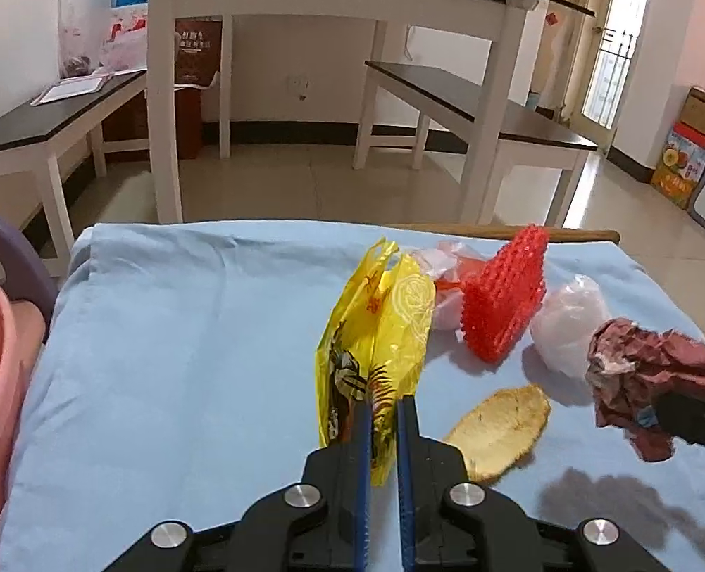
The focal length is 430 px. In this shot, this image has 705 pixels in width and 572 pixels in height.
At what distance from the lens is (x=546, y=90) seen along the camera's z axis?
2.99 m

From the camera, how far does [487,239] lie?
1.200ft

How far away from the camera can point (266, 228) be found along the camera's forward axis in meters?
0.32

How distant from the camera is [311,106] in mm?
1797

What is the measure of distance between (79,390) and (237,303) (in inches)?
4.56

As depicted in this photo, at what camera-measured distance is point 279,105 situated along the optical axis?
176.3 cm

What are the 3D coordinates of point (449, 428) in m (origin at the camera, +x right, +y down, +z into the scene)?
(0.051, 0.076, 0.218)

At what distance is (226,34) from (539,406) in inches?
66.31

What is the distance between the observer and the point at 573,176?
3.140 feet

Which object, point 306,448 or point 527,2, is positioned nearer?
point 306,448

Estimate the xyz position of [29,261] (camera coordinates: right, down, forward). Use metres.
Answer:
(-0.507, -0.043, 0.539)

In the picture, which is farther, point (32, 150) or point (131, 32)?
point (131, 32)

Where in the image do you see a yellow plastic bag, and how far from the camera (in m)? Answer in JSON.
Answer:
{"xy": [375, 343], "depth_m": 0.137}

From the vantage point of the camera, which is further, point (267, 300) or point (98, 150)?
point (98, 150)

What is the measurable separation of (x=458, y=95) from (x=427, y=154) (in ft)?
2.80

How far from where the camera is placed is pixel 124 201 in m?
1.37

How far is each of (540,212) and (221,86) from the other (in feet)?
4.54

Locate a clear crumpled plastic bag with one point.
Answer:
(568, 322)

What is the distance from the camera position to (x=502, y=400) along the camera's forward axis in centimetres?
21.7

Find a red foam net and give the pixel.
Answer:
[505, 294]
